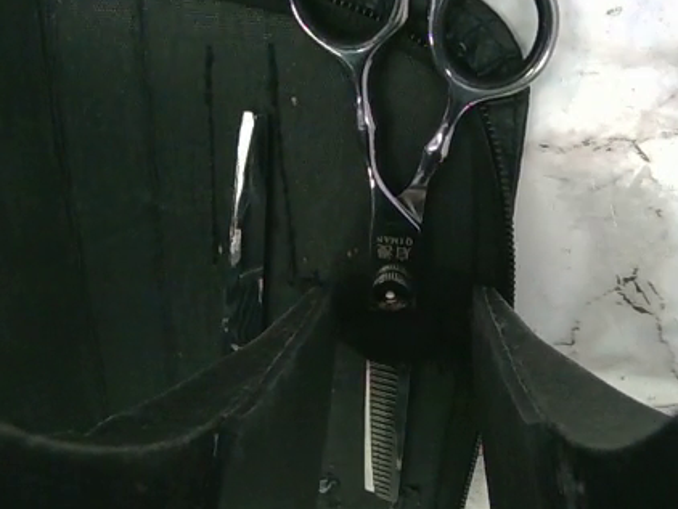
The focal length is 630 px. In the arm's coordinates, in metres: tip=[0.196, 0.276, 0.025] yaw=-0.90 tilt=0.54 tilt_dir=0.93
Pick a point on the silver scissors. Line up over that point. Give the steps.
Silver scissors: at (397, 215)
Spot straight below the gripper: (405, 296)
Gap right in the picture ≈ -0.002 m
Gap up in the picture ≈ 0.020 m
Picture right, in the arm's axes = (cos(yaw), sin(yaw)) = (cos(-0.90), sin(-0.90)) = (0.622, -0.783)
Picture up, in the arm's axes = (-sin(yaw), cos(yaw)) = (0.783, 0.622)
Move = gap right * picture right + gap up * picture up = -0.002 * (0.622, -0.783) + 0.020 * (0.783, 0.622) = (0.014, 0.014) m
Goal = tip + move = (0.196, 0.276) + (0.014, 0.014) = (0.210, 0.290) m
Distance to move = sqrt(0.014^2 + 0.014^2) = 0.01980 m
Already lined up (within 0.02 m)? 0.01980 < 0.02, so yes
